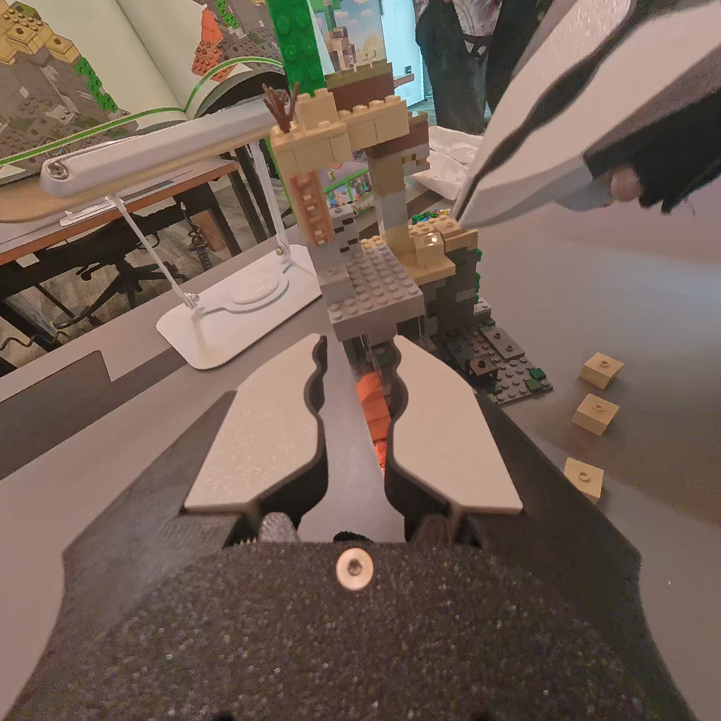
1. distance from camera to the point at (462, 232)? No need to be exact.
Somewhere near 19 cm.
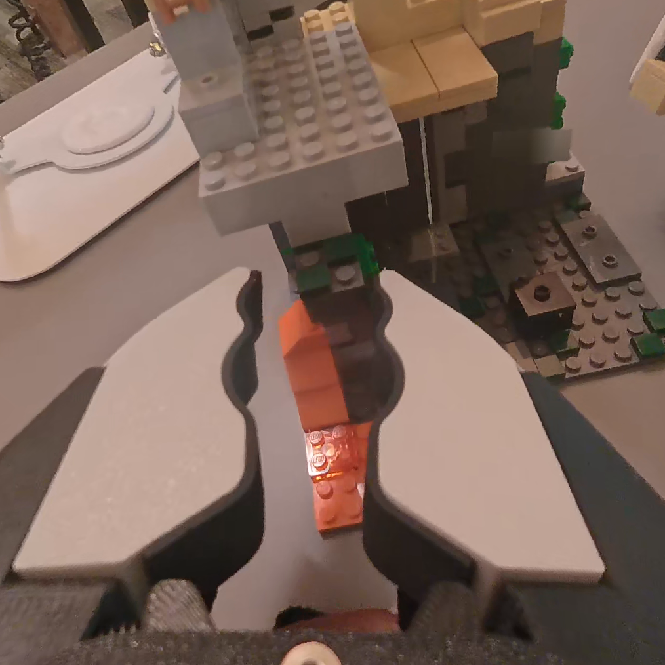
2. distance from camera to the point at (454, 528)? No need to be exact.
Somewhere near 7 cm.
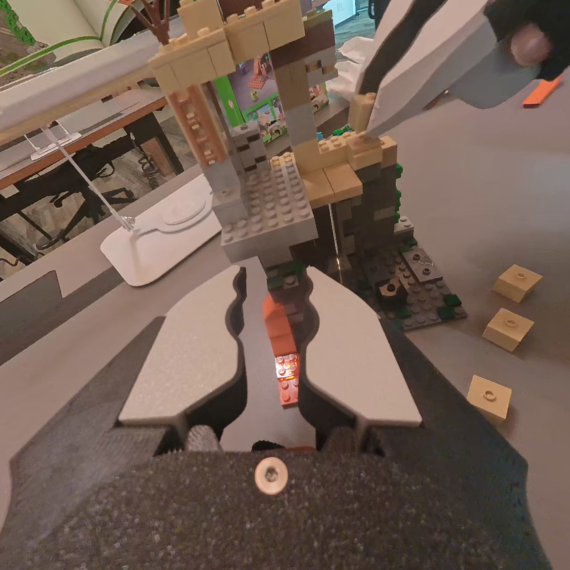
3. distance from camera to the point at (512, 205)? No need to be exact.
Somewhere near 23 cm.
